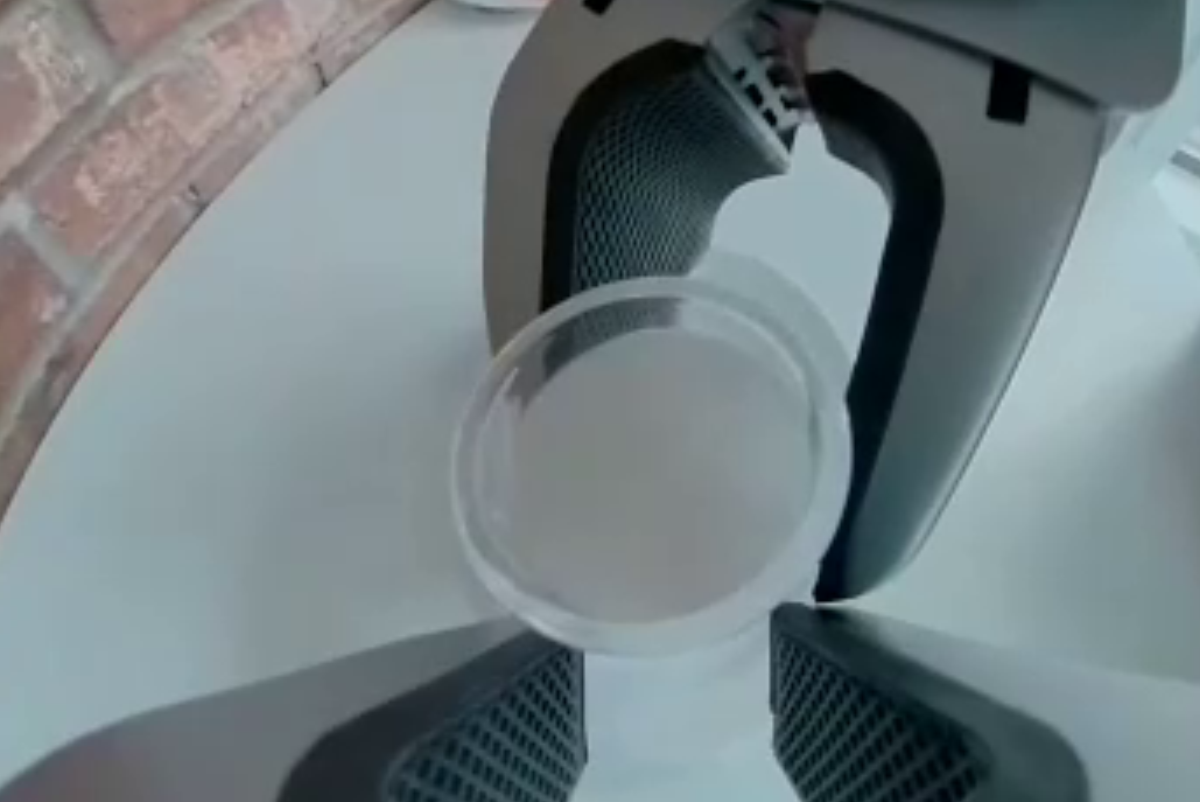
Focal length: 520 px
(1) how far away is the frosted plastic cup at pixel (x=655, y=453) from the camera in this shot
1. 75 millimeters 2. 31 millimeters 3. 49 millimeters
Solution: 1
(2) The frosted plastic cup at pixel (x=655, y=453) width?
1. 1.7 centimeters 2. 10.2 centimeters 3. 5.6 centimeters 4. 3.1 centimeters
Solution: 3
